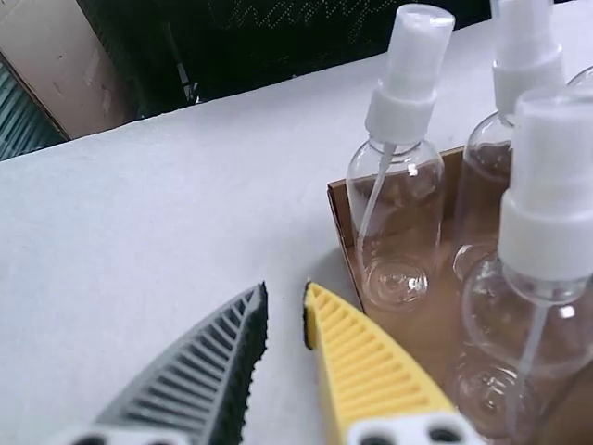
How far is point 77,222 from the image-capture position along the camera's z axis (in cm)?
33.1

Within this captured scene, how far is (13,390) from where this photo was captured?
24.2 cm

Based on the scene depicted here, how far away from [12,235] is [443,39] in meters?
0.354

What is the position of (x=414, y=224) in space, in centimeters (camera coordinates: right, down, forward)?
(4.8, 0.0, 17.4)

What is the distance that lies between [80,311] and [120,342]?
0.044 meters

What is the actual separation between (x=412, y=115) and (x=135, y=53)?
1432mm

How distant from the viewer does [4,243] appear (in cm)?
33.4

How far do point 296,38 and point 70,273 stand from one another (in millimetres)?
352

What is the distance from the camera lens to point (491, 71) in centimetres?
34.9

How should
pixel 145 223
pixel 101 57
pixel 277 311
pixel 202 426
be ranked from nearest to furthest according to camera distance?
pixel 202 426, pixel 277 311, pixel 145 223, pixel 101 57

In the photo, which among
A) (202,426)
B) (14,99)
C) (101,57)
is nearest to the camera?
(202,426)

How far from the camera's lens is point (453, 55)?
0.375m

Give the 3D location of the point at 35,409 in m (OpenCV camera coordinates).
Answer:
(-0.146, 0.103, 0.231)

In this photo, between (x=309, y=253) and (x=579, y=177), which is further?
(x=309, y=253)

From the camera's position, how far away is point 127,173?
0.361m

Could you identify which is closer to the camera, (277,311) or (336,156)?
(277,311)

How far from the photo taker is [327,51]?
499 millimetres

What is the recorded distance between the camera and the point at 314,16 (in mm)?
467

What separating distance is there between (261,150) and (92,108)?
81.7 cm

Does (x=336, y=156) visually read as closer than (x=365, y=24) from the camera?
Yes

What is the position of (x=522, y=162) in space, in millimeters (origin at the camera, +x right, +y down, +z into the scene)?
(49, -13, 92)

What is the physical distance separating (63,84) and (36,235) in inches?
28.30

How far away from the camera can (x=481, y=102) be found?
1.068 ft
